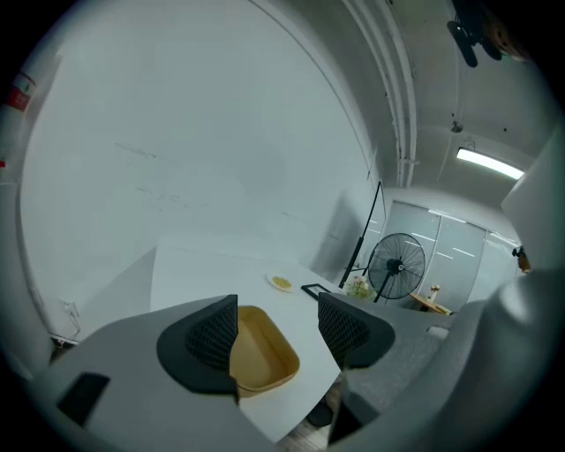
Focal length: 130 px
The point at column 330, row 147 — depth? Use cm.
93.0 cm
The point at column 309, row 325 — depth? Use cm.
34.9 cm
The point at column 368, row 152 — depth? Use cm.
155.9 cm
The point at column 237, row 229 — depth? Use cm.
62.3 cm
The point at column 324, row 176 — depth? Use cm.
97.2 cm
